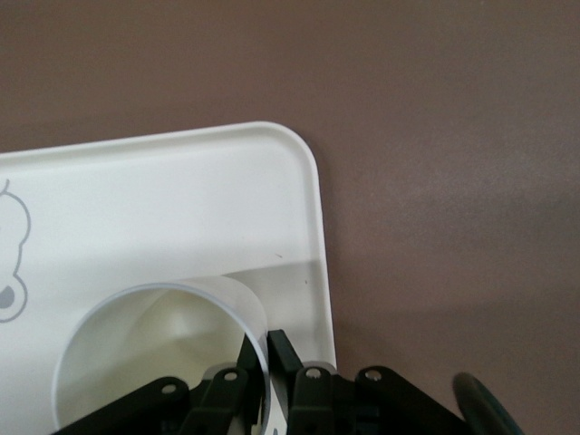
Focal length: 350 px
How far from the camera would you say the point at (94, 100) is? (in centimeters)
Around 22.0 cm
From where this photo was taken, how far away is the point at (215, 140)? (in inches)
Around 8.2 in
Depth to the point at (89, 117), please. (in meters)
Around 0.220 m
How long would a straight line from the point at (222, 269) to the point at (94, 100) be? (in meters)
Around 0.135 m
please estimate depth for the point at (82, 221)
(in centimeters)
Around 21.6 cm
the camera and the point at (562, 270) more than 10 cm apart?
Yes
